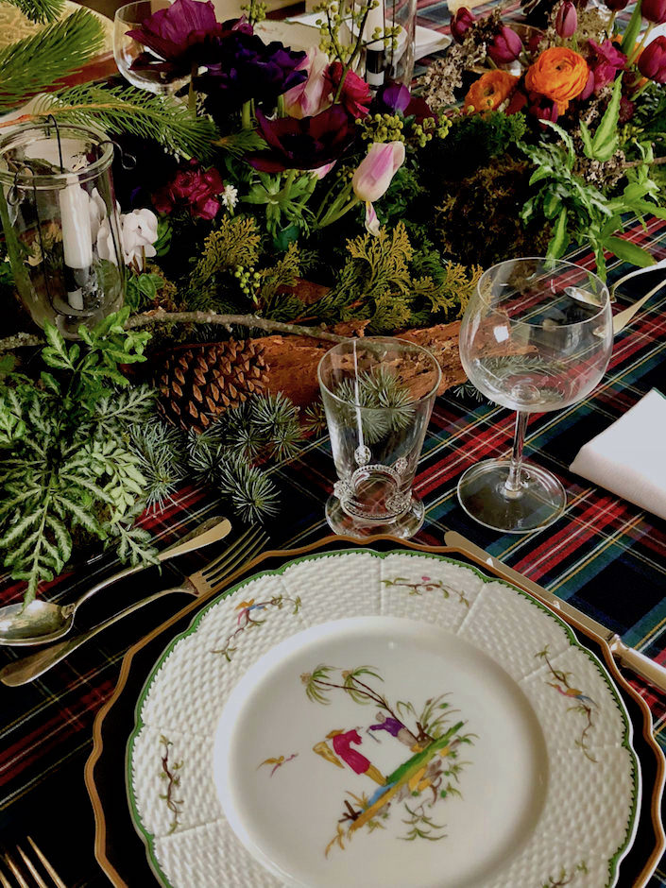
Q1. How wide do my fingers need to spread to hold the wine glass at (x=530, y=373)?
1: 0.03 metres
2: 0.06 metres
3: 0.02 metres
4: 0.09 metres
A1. 4

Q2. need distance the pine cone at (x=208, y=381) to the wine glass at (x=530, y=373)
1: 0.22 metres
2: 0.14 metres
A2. 1

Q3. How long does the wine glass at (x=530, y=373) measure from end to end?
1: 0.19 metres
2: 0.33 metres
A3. 1

